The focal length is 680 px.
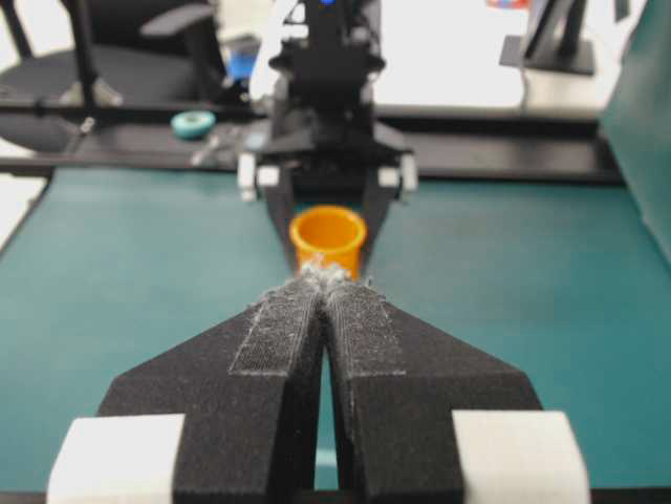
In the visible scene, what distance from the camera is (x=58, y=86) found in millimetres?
1293

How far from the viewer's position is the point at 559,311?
1.670 ft

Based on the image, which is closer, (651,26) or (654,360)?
(654,360)

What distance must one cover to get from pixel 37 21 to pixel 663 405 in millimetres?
1870

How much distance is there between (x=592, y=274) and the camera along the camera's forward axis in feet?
1.821

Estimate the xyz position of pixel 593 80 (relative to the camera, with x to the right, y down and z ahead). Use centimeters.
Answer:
(39.8, -27.5, 103.2)

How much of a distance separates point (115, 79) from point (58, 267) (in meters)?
0.864

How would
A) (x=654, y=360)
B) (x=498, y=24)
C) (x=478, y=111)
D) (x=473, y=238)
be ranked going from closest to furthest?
(x=654, y=360)
(x=473, y=238)
(x=478, y=111)
(x=498, y=24)

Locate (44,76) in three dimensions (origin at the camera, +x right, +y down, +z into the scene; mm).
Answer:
(-567, -367, 1346)

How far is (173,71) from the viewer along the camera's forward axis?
4.398 ft

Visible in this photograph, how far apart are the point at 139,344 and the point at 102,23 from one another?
1.170 meters

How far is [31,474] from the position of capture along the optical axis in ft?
1.170

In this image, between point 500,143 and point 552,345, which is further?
point 500,143

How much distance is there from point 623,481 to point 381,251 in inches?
10.35

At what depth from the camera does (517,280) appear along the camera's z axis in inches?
21.33

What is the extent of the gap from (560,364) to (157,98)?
953 millimetres

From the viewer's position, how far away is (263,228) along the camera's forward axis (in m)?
0.593

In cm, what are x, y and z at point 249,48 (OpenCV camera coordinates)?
(-20.8, -53.6, 171.7)

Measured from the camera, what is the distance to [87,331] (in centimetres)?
46.0

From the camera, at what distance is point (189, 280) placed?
518 millimetres

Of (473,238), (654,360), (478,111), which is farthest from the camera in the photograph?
(478,111)

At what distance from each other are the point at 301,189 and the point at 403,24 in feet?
2.426
